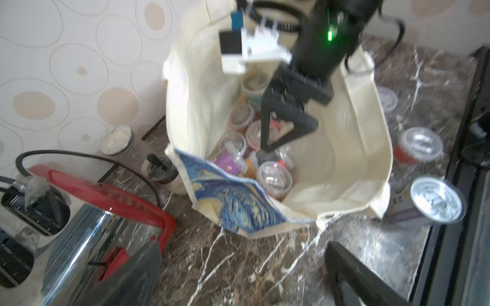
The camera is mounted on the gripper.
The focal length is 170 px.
**Question:** How much space is there between your fingertips and the tin can at [431, 202]?
Options: 371 millimetres | 46 millimetres | 186 millimetres | 93 millimetres
**Answer:** 371 millimetres

